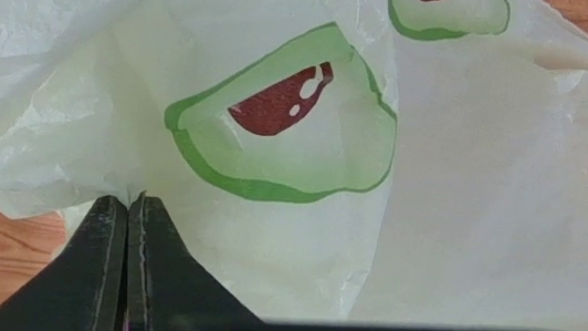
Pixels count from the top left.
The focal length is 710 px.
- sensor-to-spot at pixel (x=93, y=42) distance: 13.0 centimetres.
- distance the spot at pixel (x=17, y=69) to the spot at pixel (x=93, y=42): 1.5 centimetres.
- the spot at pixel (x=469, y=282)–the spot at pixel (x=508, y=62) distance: 8.9 centimetres.
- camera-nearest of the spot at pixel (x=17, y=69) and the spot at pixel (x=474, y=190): The spot at pixel (x=17, y=69).
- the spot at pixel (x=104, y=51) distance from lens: 13.2 centimetres.
